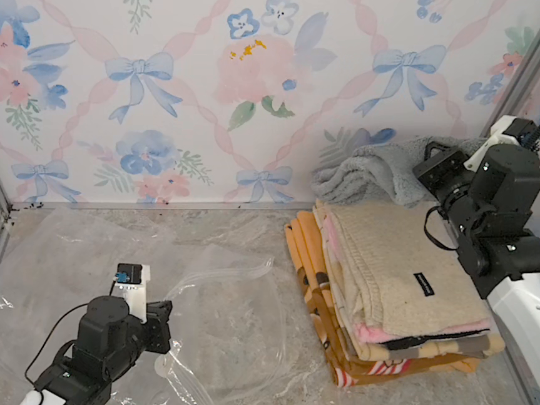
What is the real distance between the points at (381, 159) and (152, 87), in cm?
52.7
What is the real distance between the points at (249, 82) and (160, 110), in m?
0.208
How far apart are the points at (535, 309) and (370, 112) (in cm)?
69.0
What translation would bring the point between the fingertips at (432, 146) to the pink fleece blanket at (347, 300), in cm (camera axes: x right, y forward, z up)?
-9.1, 13.6, -25.8
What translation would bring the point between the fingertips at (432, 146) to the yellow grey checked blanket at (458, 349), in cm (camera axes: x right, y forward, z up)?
11.6, 13.6, -35.0
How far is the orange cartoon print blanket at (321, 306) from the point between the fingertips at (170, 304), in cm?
36.2
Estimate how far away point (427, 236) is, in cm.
66.5
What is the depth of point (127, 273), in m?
0.705
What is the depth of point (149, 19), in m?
0.910
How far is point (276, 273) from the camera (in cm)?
109.7
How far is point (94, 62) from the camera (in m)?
0.979
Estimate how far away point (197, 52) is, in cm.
95.8
